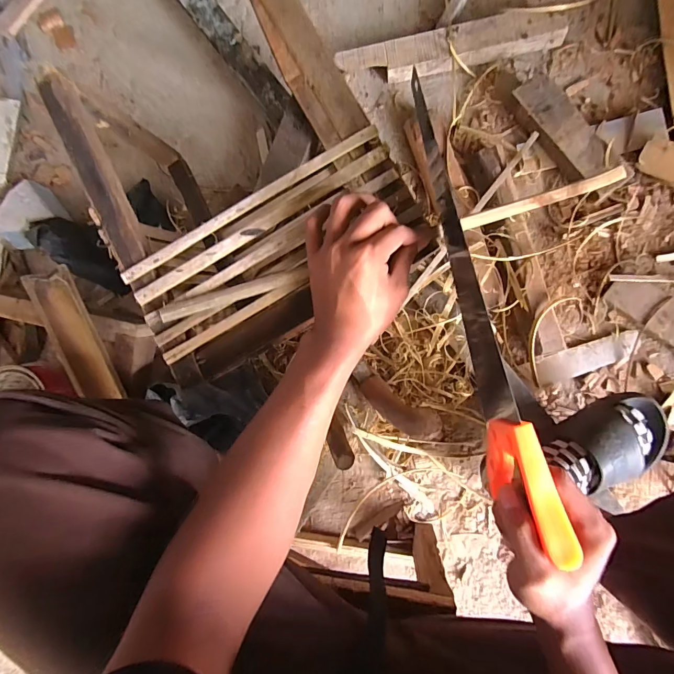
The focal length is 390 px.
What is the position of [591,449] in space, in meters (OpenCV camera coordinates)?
(0.356, 0.157, 0.541)

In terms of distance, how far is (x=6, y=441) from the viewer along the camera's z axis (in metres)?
0.28

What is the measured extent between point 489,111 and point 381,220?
1.805 feet

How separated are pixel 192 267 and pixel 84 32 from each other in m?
0.81

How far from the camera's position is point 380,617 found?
0.39 metres

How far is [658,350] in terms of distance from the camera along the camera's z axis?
0.66 meters

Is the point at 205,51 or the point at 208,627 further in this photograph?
the point at 205,51

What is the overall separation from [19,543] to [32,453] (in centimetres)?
6.1

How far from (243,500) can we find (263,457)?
0.03 meters

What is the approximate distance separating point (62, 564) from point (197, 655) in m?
0.12

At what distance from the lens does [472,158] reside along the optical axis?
0.70 metres

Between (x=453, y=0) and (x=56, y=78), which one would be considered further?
(x=453, y=0)

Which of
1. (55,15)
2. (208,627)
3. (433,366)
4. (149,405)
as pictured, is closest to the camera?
(208,627)

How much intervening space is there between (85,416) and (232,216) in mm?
226

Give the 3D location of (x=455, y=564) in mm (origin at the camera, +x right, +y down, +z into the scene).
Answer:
(210, 405, 686)

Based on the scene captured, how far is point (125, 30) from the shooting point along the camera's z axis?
815 millimetres

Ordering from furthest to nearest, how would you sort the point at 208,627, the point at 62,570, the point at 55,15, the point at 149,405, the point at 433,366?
the point at 55,15 > the point at 433,366 > the point at 149,405 > the point at 62,570 > the point at 208,627

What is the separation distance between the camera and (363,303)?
0.33 metres

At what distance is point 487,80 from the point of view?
0.71 meters

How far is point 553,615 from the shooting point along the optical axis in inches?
11.31

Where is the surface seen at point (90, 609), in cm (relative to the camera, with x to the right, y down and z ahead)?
(-17.7, 19.6, 27.8)

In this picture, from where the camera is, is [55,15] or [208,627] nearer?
[208,627]

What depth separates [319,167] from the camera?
0.38m
